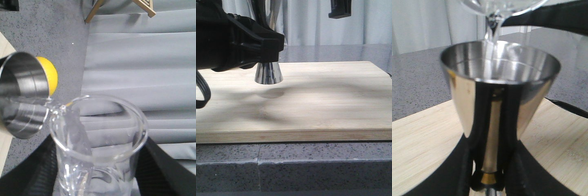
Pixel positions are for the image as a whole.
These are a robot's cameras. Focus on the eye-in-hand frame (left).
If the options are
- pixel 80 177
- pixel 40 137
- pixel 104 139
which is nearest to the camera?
pixel 80 177

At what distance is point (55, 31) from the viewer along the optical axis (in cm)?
52.6

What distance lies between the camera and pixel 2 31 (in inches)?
12.75

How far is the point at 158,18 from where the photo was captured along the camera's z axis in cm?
79.3

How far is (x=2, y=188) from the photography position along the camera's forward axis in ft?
0.216

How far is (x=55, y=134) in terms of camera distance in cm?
10.0

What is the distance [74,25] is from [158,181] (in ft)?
2.169

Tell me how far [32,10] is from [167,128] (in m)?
0.463

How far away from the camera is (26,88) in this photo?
0.120 meters

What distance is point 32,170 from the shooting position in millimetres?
78

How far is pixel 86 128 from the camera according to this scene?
0.122 metres

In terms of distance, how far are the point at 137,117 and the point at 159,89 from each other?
0.569 m

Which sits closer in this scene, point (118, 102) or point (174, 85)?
point (118, 102)

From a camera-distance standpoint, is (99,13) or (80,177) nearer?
(80,177)

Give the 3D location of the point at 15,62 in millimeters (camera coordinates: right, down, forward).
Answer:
(-44, -19, 107)

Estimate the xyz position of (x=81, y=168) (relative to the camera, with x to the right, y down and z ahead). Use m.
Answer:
(-0.007, 0.032, 0.091)

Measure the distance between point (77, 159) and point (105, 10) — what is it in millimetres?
929
